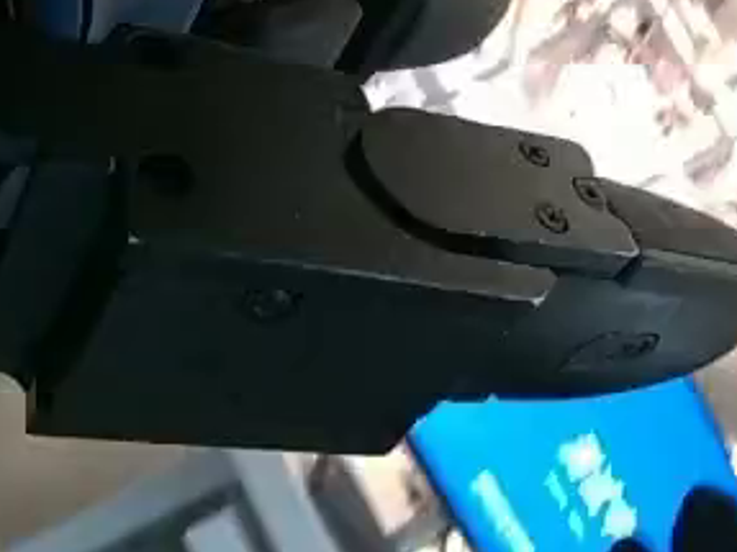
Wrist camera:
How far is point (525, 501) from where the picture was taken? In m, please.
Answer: 1.174 m
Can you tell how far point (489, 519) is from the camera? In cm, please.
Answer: 116.9 cm
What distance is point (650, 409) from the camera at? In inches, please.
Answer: 47.0 in
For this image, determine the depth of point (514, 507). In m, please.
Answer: 1.173 m
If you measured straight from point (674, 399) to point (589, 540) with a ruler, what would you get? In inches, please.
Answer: 7.4 in
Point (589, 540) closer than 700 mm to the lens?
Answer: no
